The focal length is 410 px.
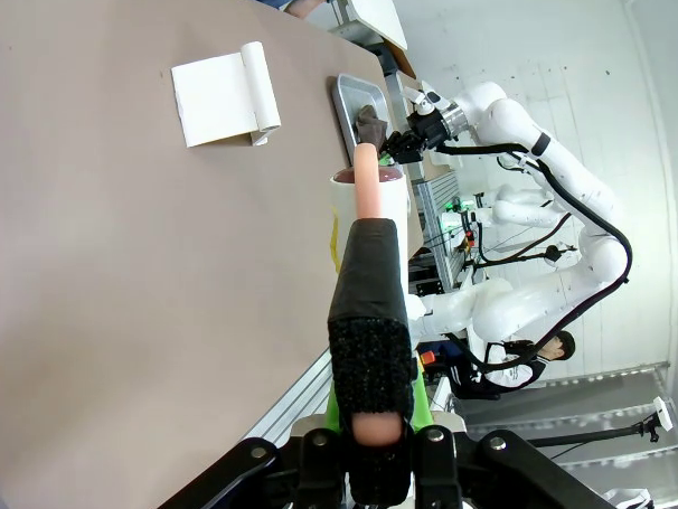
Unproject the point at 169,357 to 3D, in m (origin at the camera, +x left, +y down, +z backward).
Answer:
(0.170, 0.102, -0.374)

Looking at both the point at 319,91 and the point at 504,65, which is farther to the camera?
the point at 504,65

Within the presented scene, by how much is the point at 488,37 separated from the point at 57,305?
12.563 feet

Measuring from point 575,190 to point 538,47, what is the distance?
119.79 inches

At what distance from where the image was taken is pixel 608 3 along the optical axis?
8.310ft

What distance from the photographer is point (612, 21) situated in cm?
257.8

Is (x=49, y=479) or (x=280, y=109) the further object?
(x=280, y=109)

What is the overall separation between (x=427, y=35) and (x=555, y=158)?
3.188 m

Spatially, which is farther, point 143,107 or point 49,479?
point 143,107

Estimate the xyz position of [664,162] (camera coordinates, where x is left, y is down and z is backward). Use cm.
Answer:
(-290.7, -83.6, -274.4)

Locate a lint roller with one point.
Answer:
(369, 179)

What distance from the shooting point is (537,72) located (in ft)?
10.034

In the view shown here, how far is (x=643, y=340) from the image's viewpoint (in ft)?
10.713

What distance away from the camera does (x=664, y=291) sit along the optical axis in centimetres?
303.9

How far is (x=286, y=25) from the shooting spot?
26.95 inches

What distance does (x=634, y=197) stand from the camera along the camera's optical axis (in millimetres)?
2961

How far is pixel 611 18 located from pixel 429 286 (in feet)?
9.768

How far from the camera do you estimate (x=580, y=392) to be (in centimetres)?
356.3
